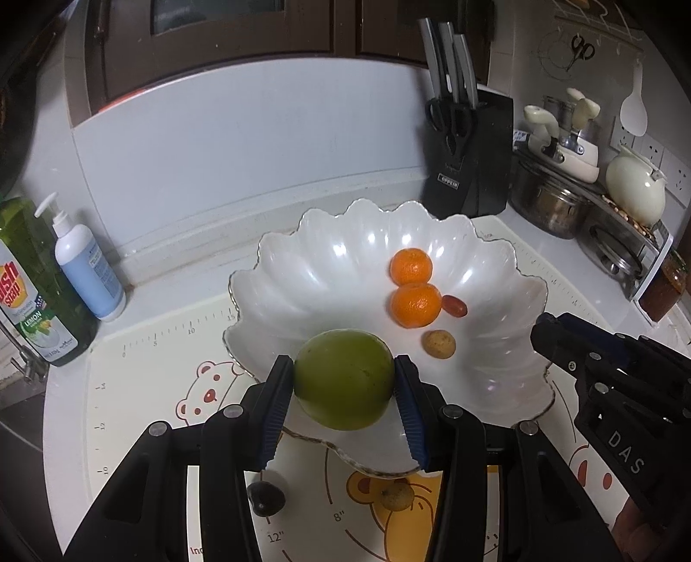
> What depth does the camera see the small tan fruit at pixel (x=438, y=343) at? [meters] Leave out the unit.
0.212
> What depth does the camera see the small yellowish fruit at pixel (x=396, y=495) at? [meters] Leave out the unit.
0.142
> What depth does the camera see the knife block at pixel (x=472, y=160) at? [meters] Leave out the unit.
0.322
